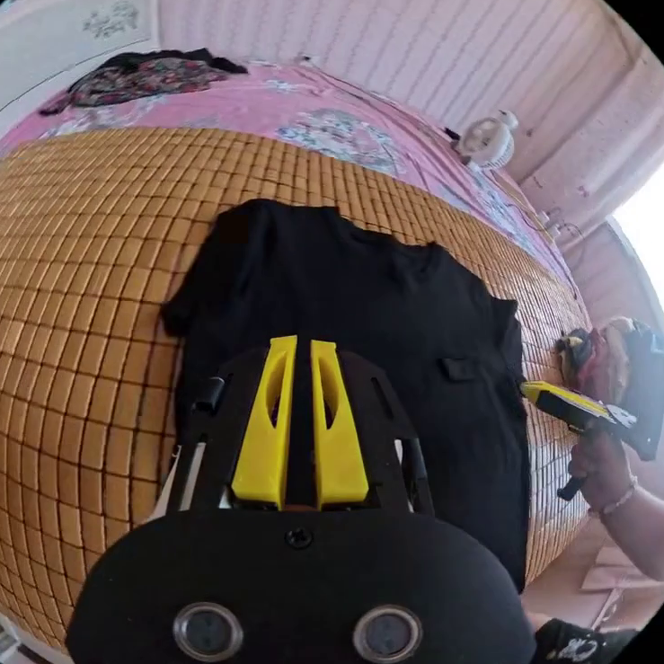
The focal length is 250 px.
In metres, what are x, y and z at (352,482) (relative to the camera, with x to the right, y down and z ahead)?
(0.006, 0.041, 0.062)

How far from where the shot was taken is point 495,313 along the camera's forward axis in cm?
46.2

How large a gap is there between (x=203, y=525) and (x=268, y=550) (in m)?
0.02

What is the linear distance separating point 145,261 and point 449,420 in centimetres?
44.0

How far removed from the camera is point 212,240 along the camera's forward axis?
0.28 m

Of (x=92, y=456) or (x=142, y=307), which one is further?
(x=142, y=307)

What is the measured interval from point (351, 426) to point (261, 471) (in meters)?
0.03

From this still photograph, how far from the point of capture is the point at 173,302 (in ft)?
0.75

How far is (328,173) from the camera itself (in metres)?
0.47

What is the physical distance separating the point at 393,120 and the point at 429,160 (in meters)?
0.34

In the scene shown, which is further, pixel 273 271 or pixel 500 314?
pixel 500 314

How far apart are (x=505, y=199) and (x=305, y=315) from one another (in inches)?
50.61

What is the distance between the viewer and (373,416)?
0.270ft

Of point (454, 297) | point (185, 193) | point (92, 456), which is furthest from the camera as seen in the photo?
point (454, 297)

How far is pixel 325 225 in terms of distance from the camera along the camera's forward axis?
0.36 m

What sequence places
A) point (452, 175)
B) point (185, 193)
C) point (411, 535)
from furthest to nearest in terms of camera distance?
point (452, 175), point (185, 193), point (411, 535)

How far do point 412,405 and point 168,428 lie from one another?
27.3cm

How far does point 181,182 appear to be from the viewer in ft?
1.02

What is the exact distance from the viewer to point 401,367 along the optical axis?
31.7cm

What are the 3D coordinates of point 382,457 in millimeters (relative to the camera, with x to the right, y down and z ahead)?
(16, 37, 69)

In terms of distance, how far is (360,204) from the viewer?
0.45m

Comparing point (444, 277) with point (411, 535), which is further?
point (444, 277)

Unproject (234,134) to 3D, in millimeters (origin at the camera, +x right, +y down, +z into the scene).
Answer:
(-197, -427, 420)
